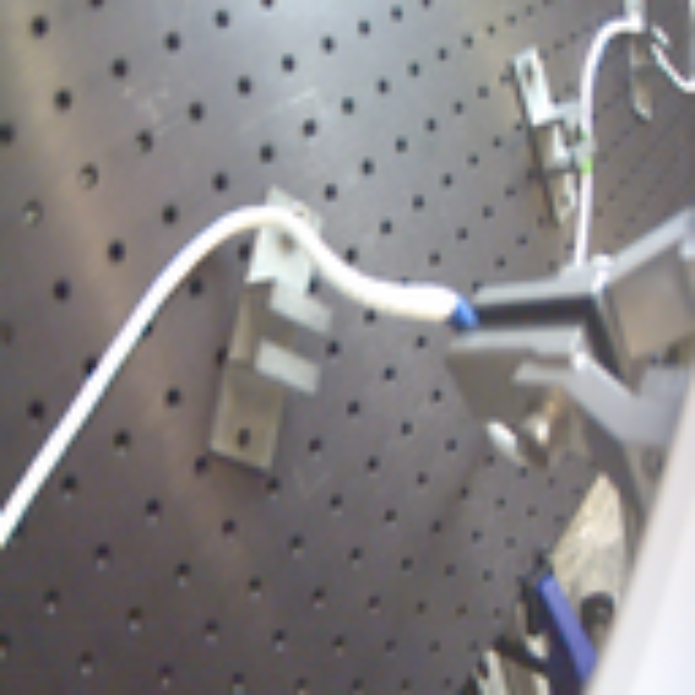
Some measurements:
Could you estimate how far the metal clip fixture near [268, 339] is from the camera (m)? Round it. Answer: 0.23 m
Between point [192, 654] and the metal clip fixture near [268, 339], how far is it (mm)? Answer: 105 mm
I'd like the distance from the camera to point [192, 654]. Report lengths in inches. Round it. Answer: 9 in
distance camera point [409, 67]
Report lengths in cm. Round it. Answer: 29 cm
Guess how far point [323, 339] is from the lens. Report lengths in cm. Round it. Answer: 26 cm
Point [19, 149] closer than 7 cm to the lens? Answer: Nope
